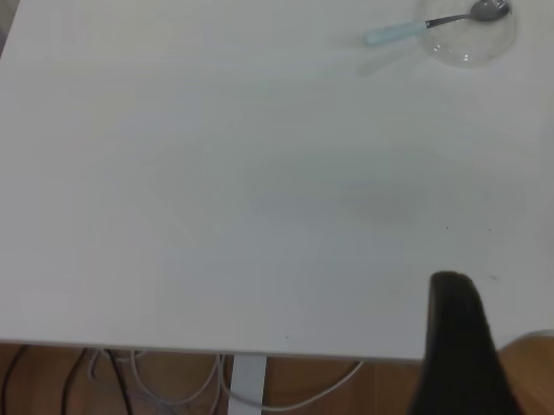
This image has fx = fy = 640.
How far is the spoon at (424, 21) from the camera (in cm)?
56.6
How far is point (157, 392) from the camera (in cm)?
134.1
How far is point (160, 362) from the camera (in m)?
1.363
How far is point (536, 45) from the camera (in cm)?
55.5
